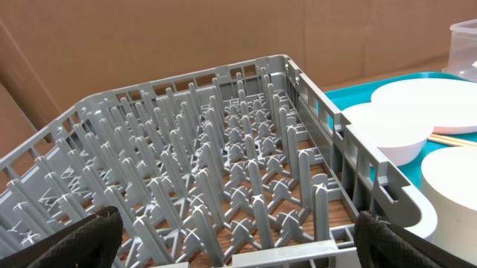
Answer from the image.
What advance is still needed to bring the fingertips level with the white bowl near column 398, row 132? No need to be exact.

0.24 m

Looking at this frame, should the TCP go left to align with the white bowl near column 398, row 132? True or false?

false

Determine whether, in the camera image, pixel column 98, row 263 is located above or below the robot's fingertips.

below

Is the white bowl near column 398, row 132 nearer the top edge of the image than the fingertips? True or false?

true

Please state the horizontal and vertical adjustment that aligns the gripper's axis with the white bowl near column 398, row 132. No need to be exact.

0.23 m to the right and 0.08 m down

